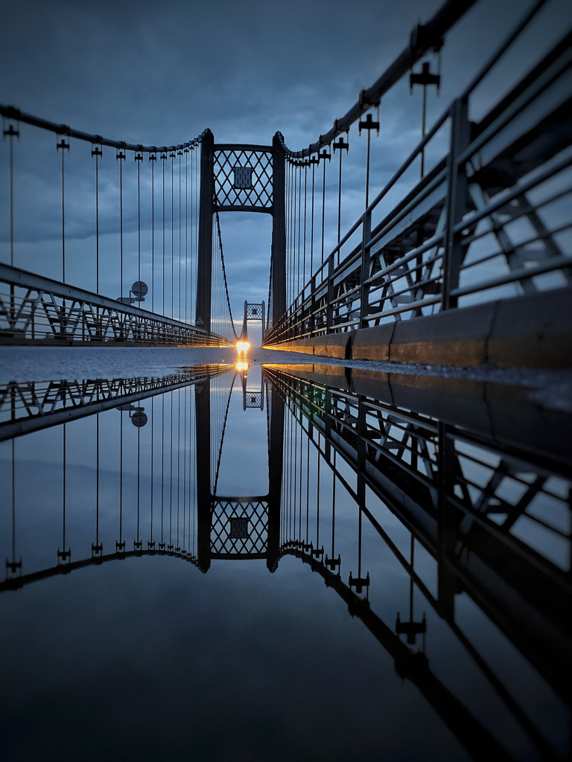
By my estimate, the railing post at (455, 199) is 12.1 feet from the camera.
As the crow flies, pixel (535, 110) to the railing post at (455, 199) is 2.7 feet.
The distance between the lens and pixel (157, 644) is 4.3 feet.
Relative to the camera, pixel (532, 315) sits at a depth of 9.4 feet.
Seen from the camera, pixel (535, 110) lies at a depth of 9.5 feet.
The image puts pixel (567, 126) at a depth of 9.4 feet.
